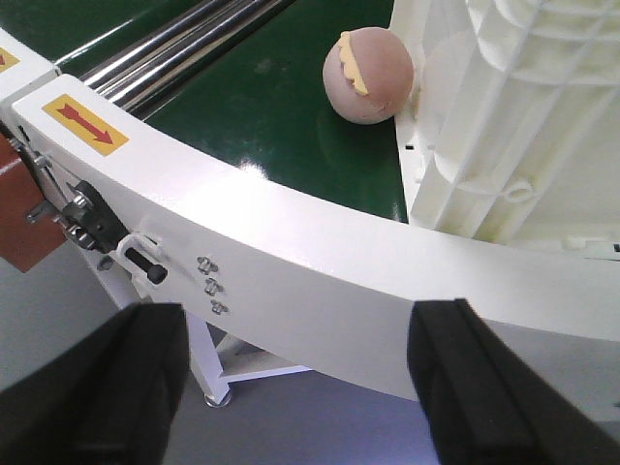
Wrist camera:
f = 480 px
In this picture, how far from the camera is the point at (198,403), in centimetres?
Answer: It's roughly 114.7 cm from the lens.
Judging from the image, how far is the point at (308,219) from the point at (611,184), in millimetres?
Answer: Around 199 mm, point to point.
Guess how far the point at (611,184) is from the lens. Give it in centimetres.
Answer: Depth: 30.9 cm.
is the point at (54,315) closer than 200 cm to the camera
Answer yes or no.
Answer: Yes.
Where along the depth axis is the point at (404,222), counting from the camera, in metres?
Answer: Around 0.390 m.
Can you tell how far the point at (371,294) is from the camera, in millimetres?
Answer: Approximately 317 mm.
